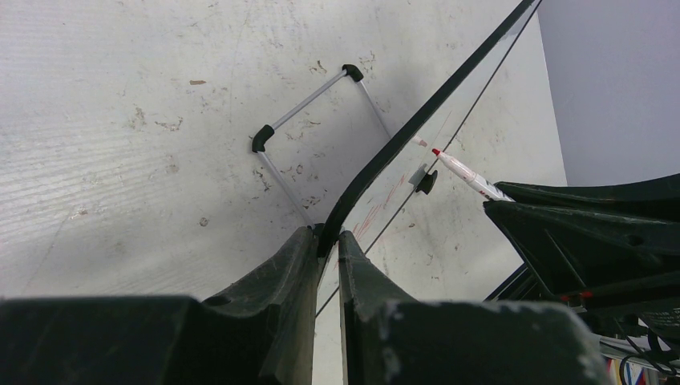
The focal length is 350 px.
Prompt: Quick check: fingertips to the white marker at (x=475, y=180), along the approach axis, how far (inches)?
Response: approximately 3.1 in

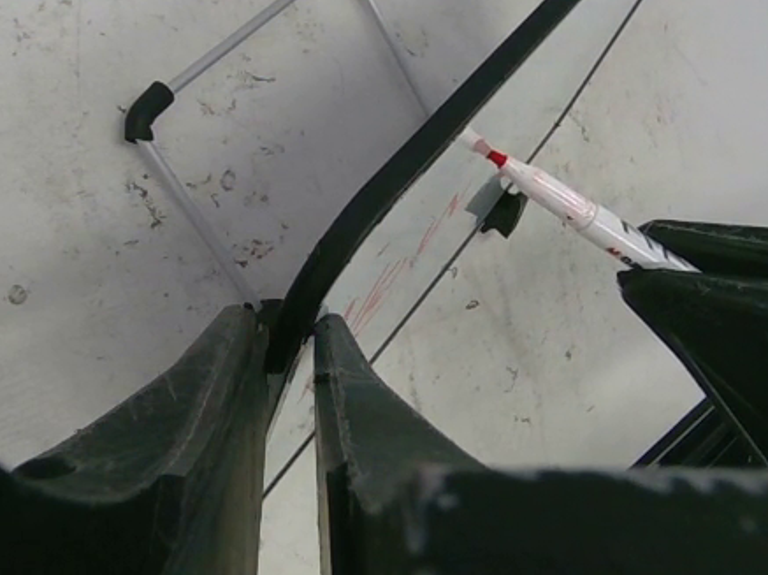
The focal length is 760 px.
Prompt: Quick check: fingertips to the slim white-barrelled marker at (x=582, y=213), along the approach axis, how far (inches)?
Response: approximately 2.3 in

